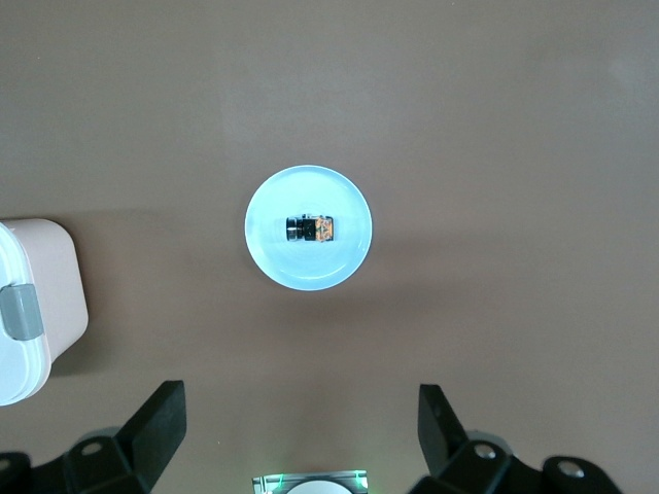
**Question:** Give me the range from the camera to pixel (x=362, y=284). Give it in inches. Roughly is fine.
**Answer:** 24 inches.

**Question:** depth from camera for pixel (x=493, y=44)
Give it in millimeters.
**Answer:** 550 millimeters.

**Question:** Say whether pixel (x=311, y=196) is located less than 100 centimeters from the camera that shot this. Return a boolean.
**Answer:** True

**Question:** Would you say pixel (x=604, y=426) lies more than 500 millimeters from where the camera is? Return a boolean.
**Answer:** True

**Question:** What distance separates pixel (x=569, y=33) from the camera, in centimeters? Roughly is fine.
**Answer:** 55 centimeters.

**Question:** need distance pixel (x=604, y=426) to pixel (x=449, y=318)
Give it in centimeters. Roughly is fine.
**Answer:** 34 centimeters.

